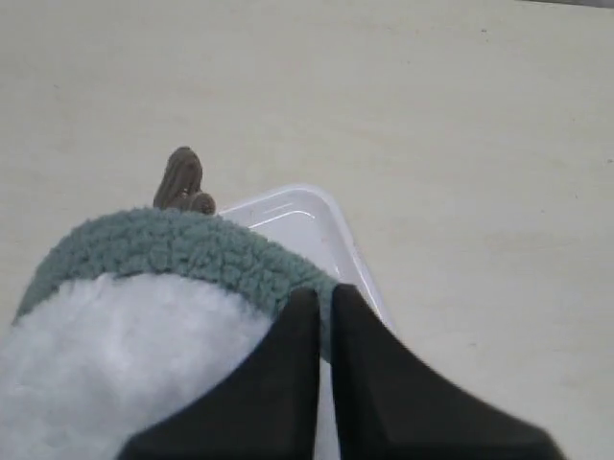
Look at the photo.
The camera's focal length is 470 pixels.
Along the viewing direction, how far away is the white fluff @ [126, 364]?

5.0 inches

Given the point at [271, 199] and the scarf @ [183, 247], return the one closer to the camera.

the scarf @ [183, 247]

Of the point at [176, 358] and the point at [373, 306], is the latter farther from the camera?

yes

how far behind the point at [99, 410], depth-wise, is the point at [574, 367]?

7.0 inches

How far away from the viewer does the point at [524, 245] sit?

13.2 inches

